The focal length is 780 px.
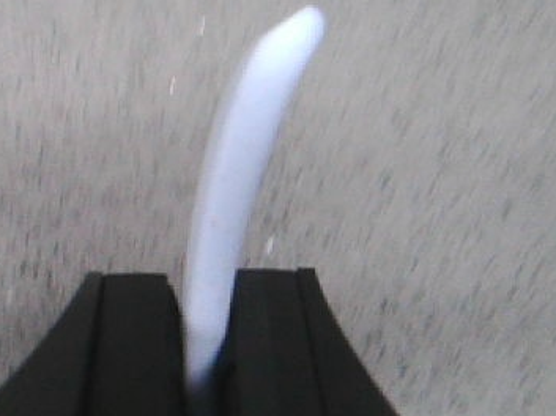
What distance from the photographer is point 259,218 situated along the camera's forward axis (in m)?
0.312

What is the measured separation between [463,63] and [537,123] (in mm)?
38

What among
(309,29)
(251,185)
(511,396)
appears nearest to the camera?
(251,185)

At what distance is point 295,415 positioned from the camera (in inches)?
3.28

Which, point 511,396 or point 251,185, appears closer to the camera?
point 251,185

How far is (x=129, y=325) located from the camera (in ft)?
0.318

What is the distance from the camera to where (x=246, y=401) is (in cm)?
8.4

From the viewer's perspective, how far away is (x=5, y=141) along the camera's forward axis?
311 millimetres

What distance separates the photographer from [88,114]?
0.316 meters

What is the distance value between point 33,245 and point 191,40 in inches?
4.22

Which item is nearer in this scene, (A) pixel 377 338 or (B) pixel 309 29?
(B) pixel 309 29

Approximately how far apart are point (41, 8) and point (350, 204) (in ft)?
0.510

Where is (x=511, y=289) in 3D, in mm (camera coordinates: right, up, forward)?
(87, -30, 313)

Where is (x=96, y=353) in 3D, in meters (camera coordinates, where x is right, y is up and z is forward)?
(-0.021, -0.017, 0.091)

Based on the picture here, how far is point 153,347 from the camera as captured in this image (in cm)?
9.4

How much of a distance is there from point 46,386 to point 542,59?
11.76 inches

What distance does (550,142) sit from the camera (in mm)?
328

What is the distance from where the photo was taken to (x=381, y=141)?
323 mm

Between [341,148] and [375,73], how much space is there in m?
0.037

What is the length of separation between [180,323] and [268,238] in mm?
211

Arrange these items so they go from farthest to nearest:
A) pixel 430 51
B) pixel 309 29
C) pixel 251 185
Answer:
1. pixel 430 51
2. pixel 309 29
3. pixel 251 185

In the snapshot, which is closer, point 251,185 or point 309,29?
point 251,185

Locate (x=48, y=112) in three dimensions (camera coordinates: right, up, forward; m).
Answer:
(-0.095, 0.039, 0.315)
